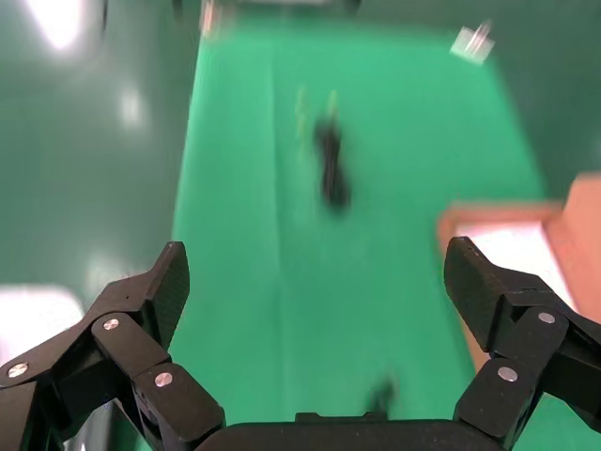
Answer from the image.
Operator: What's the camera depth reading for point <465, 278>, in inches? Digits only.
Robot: 5.3
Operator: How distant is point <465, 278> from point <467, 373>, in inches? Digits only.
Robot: 16.6
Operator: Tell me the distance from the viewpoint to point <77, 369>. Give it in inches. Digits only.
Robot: 3.6
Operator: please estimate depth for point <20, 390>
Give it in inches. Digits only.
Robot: 3.1
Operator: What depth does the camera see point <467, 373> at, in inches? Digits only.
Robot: 19.5
